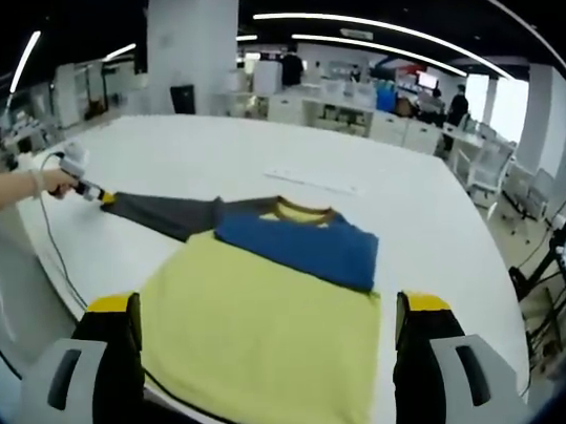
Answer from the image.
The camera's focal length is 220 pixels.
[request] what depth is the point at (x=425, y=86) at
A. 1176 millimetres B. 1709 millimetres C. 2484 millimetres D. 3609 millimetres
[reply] D
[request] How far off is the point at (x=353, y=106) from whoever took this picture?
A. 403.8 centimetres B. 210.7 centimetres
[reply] B
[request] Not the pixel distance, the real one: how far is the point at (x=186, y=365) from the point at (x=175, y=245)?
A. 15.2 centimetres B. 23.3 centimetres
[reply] B
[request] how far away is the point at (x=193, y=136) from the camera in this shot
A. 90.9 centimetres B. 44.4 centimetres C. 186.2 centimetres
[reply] A
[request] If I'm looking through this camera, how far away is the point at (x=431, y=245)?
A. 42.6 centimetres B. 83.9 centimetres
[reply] A
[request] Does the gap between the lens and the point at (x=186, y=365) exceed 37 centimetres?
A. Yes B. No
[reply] B
